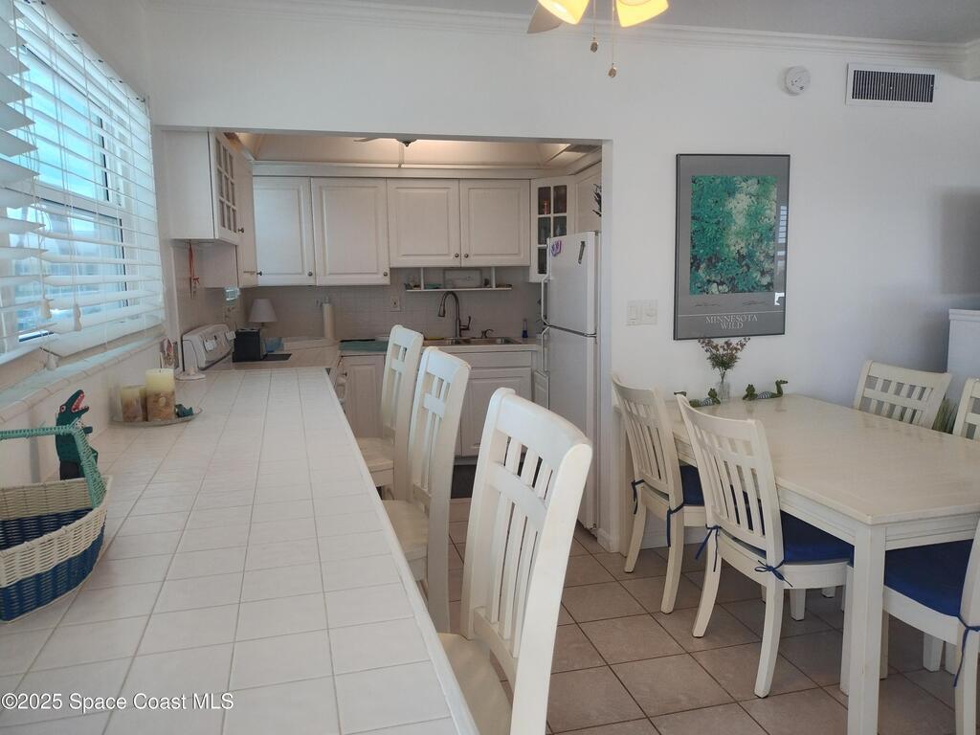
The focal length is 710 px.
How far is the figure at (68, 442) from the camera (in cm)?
137.2
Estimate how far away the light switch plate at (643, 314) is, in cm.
354.3
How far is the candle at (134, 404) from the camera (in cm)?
206.2
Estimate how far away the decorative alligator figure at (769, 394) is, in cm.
366.0
